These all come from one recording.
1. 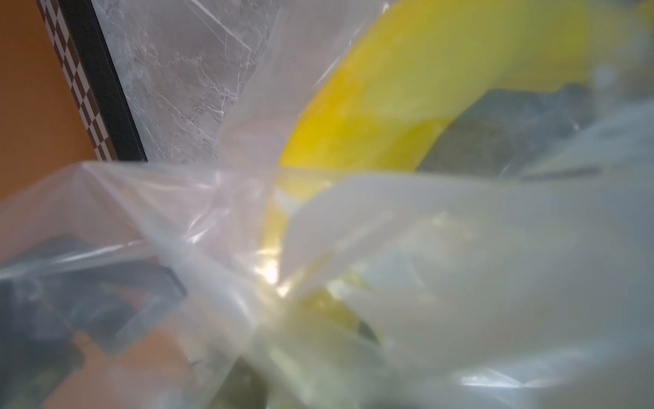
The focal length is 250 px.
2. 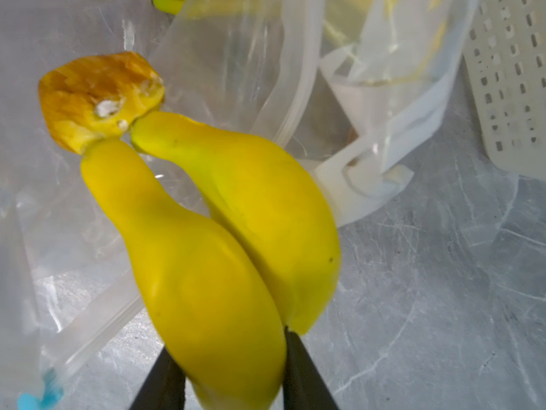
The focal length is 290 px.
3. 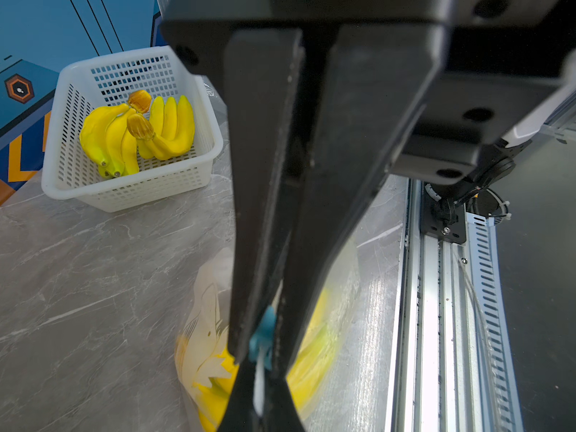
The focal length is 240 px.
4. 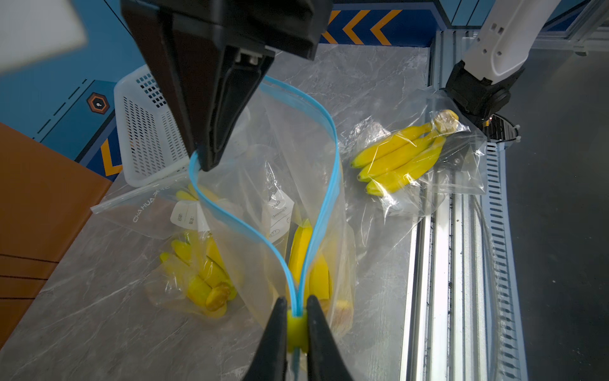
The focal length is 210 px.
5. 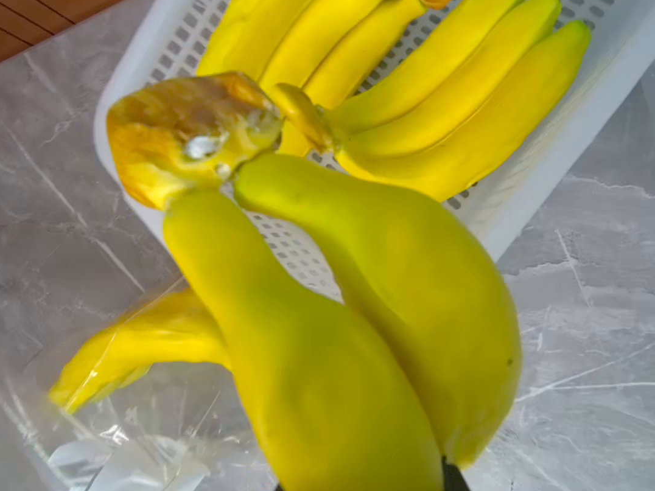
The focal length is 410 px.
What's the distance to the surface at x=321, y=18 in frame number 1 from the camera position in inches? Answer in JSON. {"answer_in": 5.8}
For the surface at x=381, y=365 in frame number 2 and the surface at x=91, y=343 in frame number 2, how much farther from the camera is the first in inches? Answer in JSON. {"answer_in": 1.9}
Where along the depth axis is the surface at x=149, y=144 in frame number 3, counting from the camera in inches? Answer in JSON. {"answer_in": 15.8}
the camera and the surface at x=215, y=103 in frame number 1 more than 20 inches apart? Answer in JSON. {"answer": false}
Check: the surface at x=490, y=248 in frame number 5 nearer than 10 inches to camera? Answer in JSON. {"answer": true}
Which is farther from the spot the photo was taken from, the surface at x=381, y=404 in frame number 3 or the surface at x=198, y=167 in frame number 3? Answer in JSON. {"answer": "surface at x=198, y=167 in frame number 3"}
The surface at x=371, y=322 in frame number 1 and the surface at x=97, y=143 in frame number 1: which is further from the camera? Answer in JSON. {"answer": "surface at x=97, y=143 in frame number 1"}
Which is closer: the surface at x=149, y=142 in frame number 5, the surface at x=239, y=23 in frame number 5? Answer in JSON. {"answer": "surface at x=149, y=142 in frame number 5"}
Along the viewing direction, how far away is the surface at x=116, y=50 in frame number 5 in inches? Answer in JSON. {"answer_in": 18.2}
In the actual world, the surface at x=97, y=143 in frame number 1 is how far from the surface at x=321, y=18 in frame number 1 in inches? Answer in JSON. {"answer_in": 20.0}
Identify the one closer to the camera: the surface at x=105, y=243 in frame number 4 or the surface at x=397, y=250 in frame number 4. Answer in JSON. {"answer": "surface at x=397, y=250 in frame number 4"}
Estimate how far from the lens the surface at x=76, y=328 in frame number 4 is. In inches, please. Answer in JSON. {"answer_in": 16.0}
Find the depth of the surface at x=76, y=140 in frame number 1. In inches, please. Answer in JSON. {"answer_in": 19.3}
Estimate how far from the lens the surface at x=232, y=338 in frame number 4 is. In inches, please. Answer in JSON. {"answer_in": 14.1}
